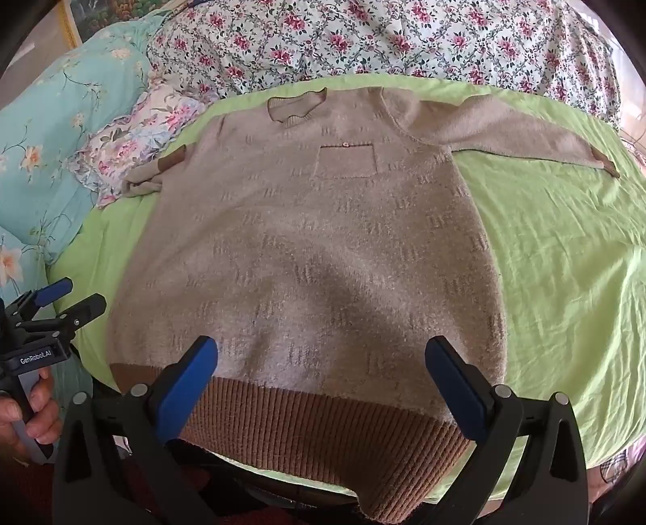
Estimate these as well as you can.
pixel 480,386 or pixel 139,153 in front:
Pixel 480,386.
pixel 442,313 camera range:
138 mm.
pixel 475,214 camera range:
174 mm.
